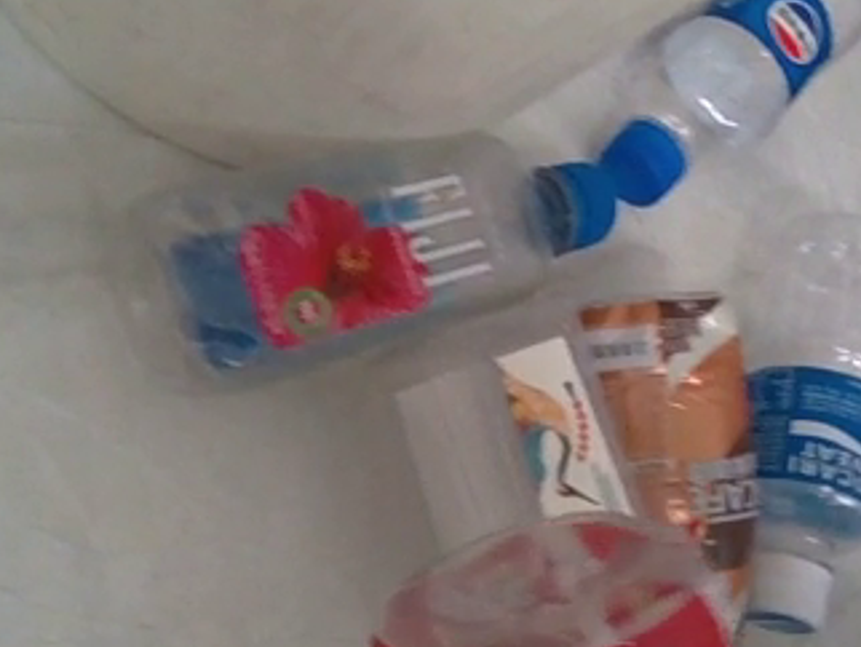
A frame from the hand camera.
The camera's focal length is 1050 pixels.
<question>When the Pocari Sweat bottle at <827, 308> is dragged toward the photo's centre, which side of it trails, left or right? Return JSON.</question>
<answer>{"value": "right"}</answer>
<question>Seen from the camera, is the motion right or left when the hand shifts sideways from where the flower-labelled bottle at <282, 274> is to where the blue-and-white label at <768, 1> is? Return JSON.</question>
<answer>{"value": "right"}</answer>
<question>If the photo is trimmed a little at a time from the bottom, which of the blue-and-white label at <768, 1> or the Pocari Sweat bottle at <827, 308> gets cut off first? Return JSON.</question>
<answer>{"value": "the Pocari Sweat bottle"}</answer>
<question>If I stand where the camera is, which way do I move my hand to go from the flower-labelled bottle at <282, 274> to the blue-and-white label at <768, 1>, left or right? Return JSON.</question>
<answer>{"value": "right"}</answer>
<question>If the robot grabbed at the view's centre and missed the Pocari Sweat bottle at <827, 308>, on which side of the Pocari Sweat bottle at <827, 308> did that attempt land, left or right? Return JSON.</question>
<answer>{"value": "left"}</answer>
